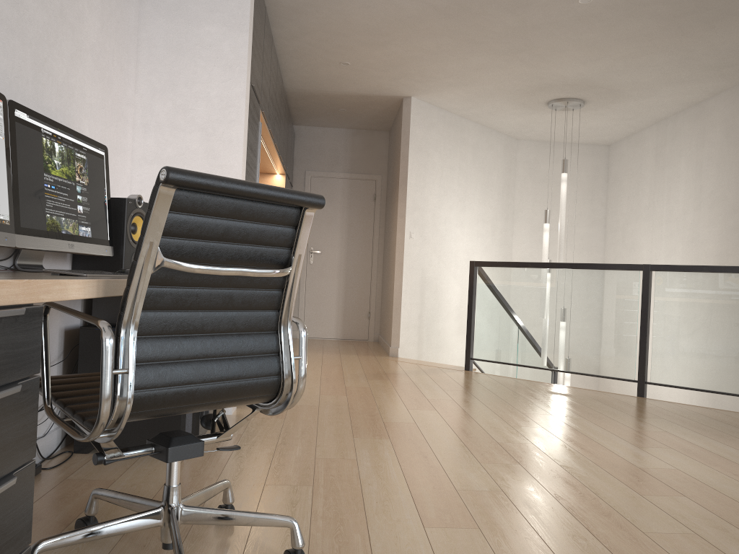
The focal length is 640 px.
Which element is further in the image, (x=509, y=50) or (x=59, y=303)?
(x=509, y=50)

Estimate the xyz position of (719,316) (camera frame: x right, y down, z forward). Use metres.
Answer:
(2.46, 0.28, 4.50)

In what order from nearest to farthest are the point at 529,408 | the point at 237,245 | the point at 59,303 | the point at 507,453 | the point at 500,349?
the point at 237,245 < the point at 59,303 < the point at 507,453 < the point at 529,408 < the point at 500,349

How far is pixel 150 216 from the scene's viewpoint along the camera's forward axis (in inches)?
53.0

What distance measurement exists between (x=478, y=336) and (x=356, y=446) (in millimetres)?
2996

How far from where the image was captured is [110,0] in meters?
3.07

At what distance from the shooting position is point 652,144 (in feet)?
23.8

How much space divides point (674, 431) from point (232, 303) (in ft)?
9.95

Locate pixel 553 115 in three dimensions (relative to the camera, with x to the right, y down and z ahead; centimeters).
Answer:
(203, -179, 708)

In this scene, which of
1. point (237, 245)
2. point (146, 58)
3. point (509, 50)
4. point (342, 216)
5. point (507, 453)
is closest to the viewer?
point (237, 245)

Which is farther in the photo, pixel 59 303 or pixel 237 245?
pixel 59 303

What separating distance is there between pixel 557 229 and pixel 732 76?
309 cm

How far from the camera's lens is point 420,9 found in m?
4.50

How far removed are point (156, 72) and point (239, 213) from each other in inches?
93.7

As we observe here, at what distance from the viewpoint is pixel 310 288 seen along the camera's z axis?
8.13m

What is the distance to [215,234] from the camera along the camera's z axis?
4.89 feet

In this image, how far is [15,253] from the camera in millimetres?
2260

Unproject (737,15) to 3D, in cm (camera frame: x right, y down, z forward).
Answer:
(250, -178, 435)

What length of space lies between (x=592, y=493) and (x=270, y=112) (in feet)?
12.1

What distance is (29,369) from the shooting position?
3.65 feet

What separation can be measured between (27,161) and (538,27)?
3.82 metres

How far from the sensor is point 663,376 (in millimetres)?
4730

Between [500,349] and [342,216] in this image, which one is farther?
[342,216]
